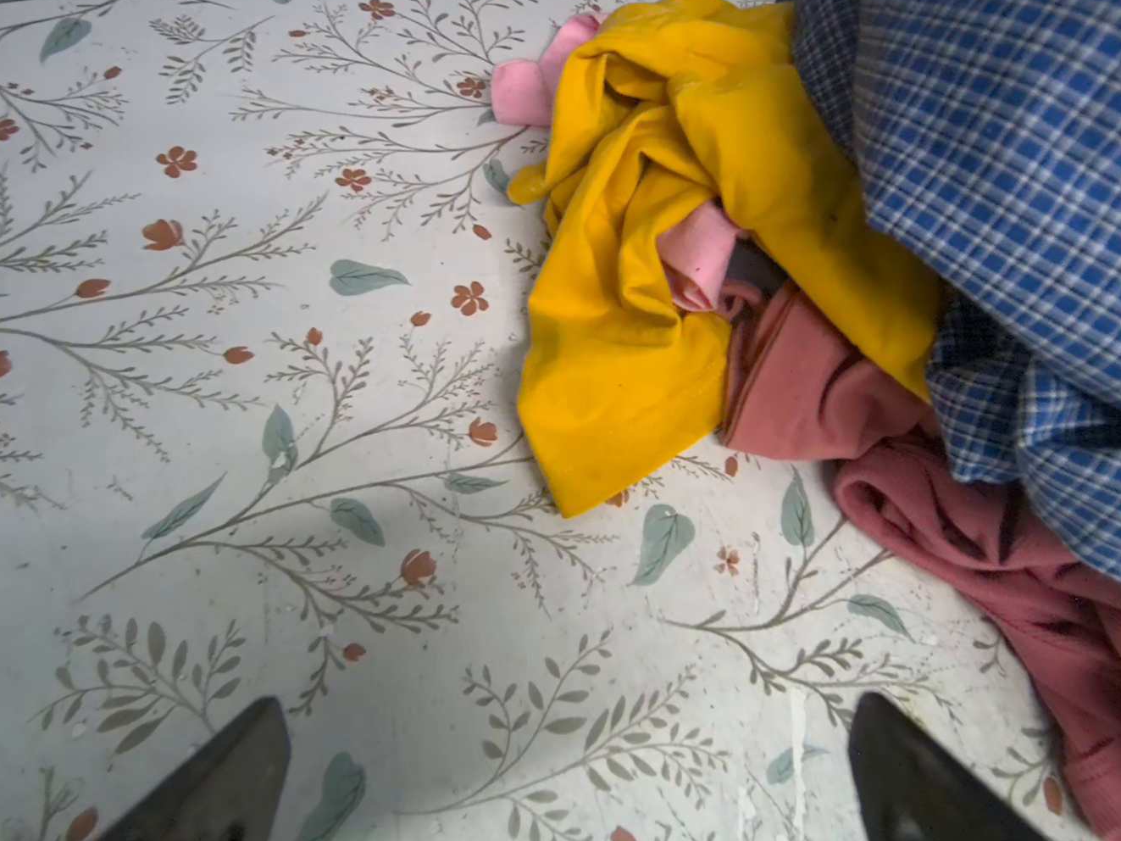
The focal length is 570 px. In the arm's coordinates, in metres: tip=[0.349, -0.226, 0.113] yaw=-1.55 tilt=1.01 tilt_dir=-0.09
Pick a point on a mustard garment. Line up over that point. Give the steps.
Mustard garment: at (688, 120)
Spot straight below the gripper: (507, 745)
Error right in the image ≈ 0.048 m
Error up in the image ≈ 0.177 m
Image right, in the arm's axes = (cos(yaw), sin(yaw)) = (cos(-1.55), sin(-1.55)) = (0.021, -1.000)
Image up, in the arm's axes = (-sin(yaw), cos(yaw)) = (1.000, 0.021)
Move = error right × image right + error up × image up = 0.048 × (0.021, -1.000) + 0.177 × (1.000, 0.021) = (0.178, -0.044) m
Target = tip + move = (0.349, -0.226) + (0.178, -0.044) = (0.527, -0.270) m
Distance to move = √(0.178² + (-0.044)²) = 0.183 m
Lined up already (within 0.02 m)? 0.183 ≥ 0.02, so no
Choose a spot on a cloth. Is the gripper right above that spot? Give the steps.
Cloth: at (1101, 99)
Spot straight below the gripper: (507, 745)
Error right in the image ≈ 0.111 m
Error up in the image ≈ 0.112 m
Image right, in the arm's axes = (cos(yaw), sin(yaw)) = (cos(-1.55), sin(-1.55)) = (0.021, -1.000)
Image up, in the arm's axes = (-sin(yaw), cos(yaw)) = (1.000, 0.021)
Move = error right × image right + error up × image up = 0.111 × (0.021, -1.000) + 0.112 × (1.000, 0.021) = (0.114, -0.109) m
Target = tip + move = (0.349, -0.226) + (0.114, -0.109) = (0.463, -0.335) m
Distance to move = √(0.114² + (-0.109)²) = 0.158 m
Lined up (within 0.02 m)? 0.158 ≥ 0.02, so no
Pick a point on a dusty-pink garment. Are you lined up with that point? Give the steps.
Dusty-pink garment: at (813, 403)
Spot straight below the gripper: (507, 745)
Error right in the image ≈ 0.110 m
Error up in the image ≈ 0.107 m
Image right, in the arm's axes = (cos(yaw), sin(yaw)) = (cos(-1.55), sin(-1.55)) = (0.021, -1.000)
Image up, in the arm's axes = (-sin(yaw), cos(yaw)) = (1.000, 0.021)
Move = error right × image right + error up × image up = 0.110 × (0.021, -1.000) + 0.107 × (1.000, 0.021) = (0.109, -0.108) m
Target = tip + move = (0.349, -0.226) + (0.109, -0.108) = (0.458, -0.334) m
Distance to move = √(0.109² + (-0.108)²) = 0.153 m
Lined up (within 0.02 m)? 0.153 ≥ 0.02, so no
